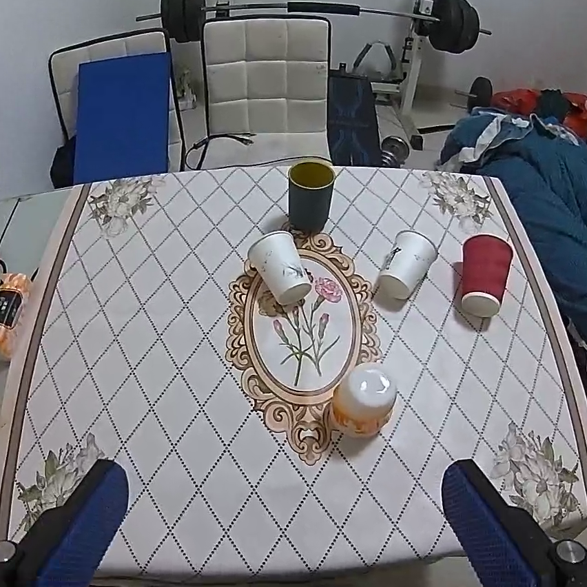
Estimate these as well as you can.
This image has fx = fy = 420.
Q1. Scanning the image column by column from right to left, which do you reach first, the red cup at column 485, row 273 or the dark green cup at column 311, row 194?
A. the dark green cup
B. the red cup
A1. B. the red cup

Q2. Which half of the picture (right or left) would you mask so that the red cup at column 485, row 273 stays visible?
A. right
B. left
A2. B. left

